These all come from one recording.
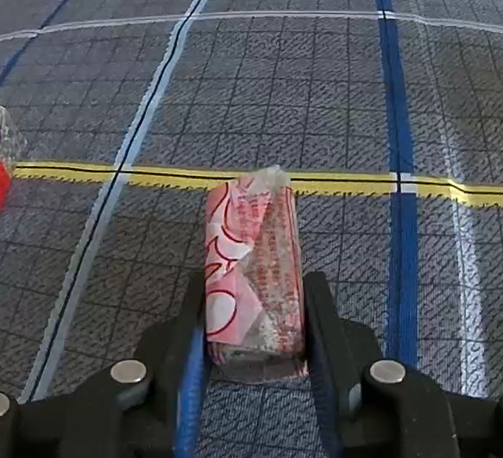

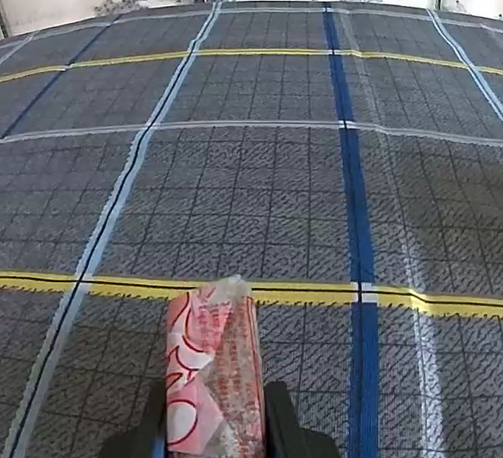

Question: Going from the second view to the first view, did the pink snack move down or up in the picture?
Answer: up

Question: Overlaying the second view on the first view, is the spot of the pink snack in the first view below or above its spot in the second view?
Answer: above

